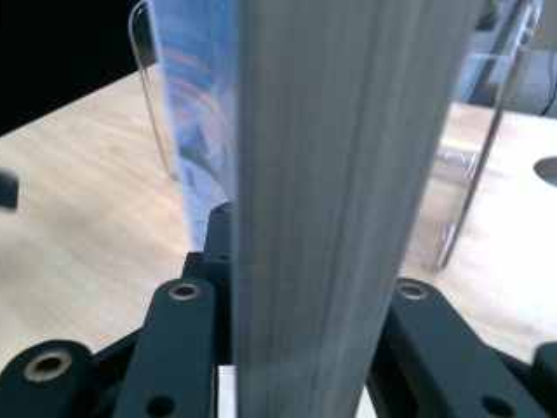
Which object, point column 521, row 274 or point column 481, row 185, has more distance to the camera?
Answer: Comparing point column 521, row 274 with point column 481, row 185, the object at greater depth is point column 481, row 185.
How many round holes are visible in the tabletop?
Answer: One.
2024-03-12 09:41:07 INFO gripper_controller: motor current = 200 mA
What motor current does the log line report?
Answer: The log line reports a motor current of 200 mA.
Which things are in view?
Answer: A grey object with a ridged surface, a clear holder, an item with a blue printed cover, black gripper parts and a light wooden table are in view.
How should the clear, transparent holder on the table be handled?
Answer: Gently, to avoid scratching or cracking it.
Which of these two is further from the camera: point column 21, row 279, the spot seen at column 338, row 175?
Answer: Of point column 21, row 279 and the spot seen at column 338, row 175, the camera is farther from point column 21, row 279.
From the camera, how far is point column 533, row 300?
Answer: The estimated depth of point column 533, row 300 from the camera is 23.0 cm.
